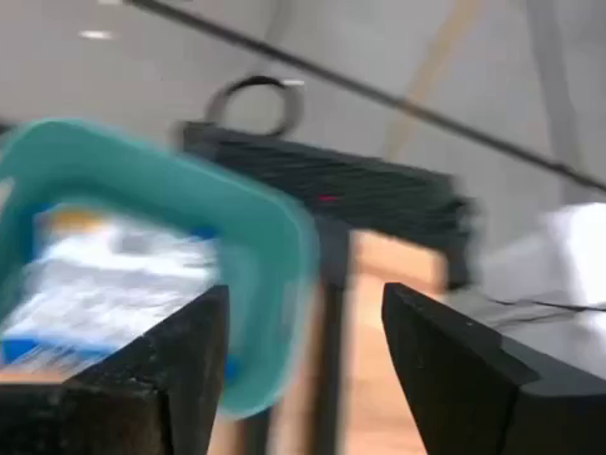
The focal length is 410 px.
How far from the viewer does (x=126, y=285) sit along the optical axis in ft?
0.83

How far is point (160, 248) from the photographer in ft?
0.91

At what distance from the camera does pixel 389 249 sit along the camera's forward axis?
16.19 inches

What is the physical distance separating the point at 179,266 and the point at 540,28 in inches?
117.76

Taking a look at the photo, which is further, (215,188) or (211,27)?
(211,27)

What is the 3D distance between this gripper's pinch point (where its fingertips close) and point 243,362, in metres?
0.19

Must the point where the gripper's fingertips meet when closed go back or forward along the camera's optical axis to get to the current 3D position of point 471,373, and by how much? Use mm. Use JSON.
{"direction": "back", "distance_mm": 39}

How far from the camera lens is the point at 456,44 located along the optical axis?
2.13 meters

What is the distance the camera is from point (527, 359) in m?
0.07

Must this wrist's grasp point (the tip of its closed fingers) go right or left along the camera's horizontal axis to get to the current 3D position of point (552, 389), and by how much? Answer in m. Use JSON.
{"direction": "right", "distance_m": 0.033}

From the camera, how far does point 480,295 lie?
3.734 ft

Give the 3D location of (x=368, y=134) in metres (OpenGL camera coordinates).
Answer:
(0.251, 0.365, -1.641)

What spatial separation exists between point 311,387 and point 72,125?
248 millimetres

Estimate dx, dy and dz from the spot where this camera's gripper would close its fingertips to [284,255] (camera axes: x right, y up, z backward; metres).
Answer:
(-0.015, -0.002, -0.198)

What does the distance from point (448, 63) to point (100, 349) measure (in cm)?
217.0

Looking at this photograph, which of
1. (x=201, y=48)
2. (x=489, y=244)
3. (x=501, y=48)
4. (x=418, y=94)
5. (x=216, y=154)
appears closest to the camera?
(x=216, y=154)

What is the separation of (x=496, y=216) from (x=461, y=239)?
3.588ft

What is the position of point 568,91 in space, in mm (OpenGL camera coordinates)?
(1478, 759, -2421)

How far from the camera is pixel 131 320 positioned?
251 mm

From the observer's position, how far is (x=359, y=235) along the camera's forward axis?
394 mm

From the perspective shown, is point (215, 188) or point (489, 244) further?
point (489, 244)

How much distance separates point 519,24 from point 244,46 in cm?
180.5

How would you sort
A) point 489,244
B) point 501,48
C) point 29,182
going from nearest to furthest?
1. point 29,182
2. point 489,244
3. point 501,48

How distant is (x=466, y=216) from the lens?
829 millimetres

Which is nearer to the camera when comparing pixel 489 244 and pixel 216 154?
pixel 216 154

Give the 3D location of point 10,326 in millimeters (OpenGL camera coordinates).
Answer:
(-161, -55, -209)

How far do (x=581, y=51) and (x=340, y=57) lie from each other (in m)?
1.84
